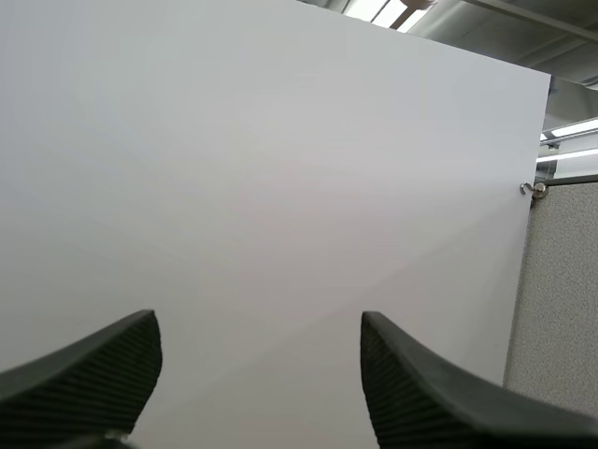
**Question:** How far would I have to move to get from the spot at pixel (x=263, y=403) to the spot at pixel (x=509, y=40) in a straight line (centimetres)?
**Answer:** Looks like 271.9cm.

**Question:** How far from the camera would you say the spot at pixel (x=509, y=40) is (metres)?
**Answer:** Somewhere near 2.295m.

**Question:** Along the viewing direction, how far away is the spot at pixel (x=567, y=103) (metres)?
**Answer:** Maybe 2.999m.

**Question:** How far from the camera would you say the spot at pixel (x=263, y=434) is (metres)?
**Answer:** About 0.421m.

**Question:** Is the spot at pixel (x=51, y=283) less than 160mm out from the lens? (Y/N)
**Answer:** N.

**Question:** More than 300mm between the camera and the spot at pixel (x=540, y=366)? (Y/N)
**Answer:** Y.

